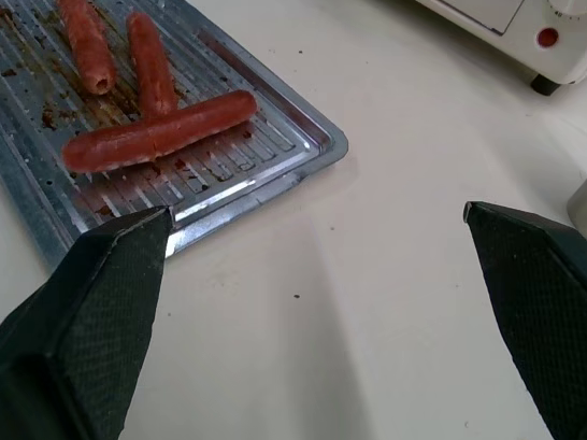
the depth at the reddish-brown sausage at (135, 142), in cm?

17.8 cm.

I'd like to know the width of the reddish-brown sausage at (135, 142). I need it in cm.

1.7 cm.

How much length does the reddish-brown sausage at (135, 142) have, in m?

0.095 m.

